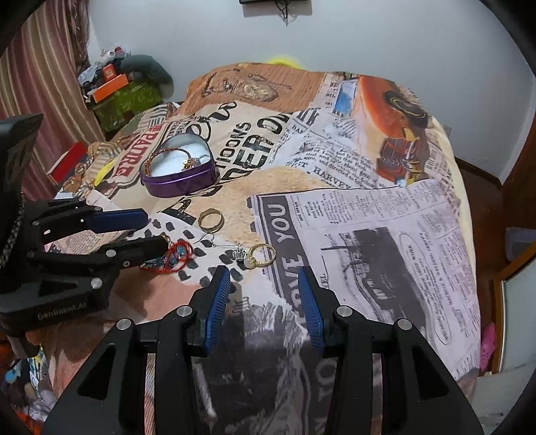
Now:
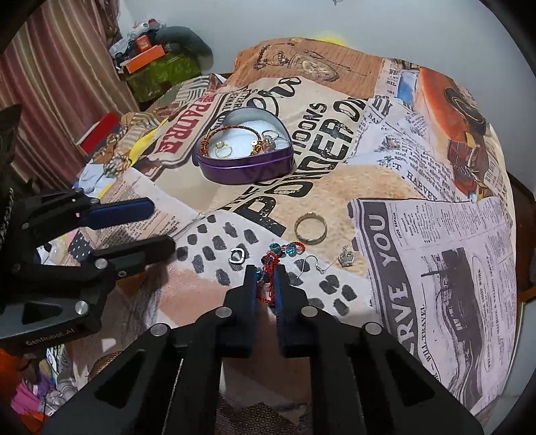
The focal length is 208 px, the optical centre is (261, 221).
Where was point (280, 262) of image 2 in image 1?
[187, 242]
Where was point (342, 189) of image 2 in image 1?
[244, 187]
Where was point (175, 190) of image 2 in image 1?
[126, 205]
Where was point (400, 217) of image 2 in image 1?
[303, 205]
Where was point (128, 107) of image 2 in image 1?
[95, 136]
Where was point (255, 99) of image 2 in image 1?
[192, 126]
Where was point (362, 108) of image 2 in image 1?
[286, 121]
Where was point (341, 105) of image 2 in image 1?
[264, 122]
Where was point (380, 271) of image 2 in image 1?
[274, 246]
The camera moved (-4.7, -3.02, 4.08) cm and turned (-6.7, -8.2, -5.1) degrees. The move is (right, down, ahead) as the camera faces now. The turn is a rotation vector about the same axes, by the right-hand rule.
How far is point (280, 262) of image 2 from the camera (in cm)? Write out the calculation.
Match in image 1: (187, 242)
Lens distortion: small
Corrected for the turn = (187, 242) rotated by (6.7, 8.2, 5.1) degrees = (219, 212)
Shift in x = 219 - 280 = -61 px
Pixels from centre = 219 - 261 = -42 px
Depth = (focal length · move right - pixels from centre · move ahead) / shift = (208 · (-4.7) - (-42) · 4.08) / (-61) = (-977.6 - (-171.36)) / (-61) = -806.24 / (-61) = 13.2 cm
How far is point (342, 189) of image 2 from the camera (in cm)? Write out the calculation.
Match in image 1: (244, 187)
Lens distortion: too large to triangulate
Depth ≈ 15.5 cm
